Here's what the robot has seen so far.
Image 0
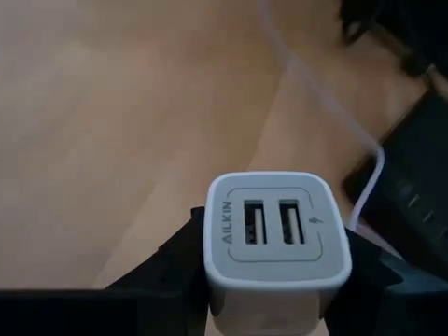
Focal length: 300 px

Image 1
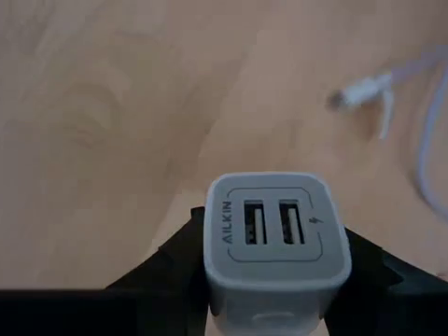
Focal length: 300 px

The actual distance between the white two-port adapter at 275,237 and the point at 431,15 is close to 7 inches.
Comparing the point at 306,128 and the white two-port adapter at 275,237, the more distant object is the point at 306,128.
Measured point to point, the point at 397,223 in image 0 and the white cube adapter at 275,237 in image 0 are 7 inches apart.
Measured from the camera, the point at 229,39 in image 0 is 12 inches away.
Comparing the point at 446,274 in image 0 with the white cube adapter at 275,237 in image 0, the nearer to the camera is the white cube adapter at 275,237 in image 0.
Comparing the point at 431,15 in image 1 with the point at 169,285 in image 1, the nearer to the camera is the point at 169,285 in image 1.
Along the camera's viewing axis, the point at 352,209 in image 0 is 9 inches out.
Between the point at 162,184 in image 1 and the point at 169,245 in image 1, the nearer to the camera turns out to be the point at 169,245 in image 1.
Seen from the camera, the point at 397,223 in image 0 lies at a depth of 9 inches.
